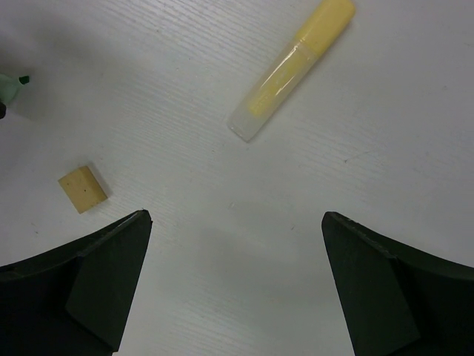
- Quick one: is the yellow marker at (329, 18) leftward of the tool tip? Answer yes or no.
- No.
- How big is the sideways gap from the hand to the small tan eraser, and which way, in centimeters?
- Something like 11.8 cm to the left.
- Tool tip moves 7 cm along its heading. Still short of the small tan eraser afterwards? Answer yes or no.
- No.
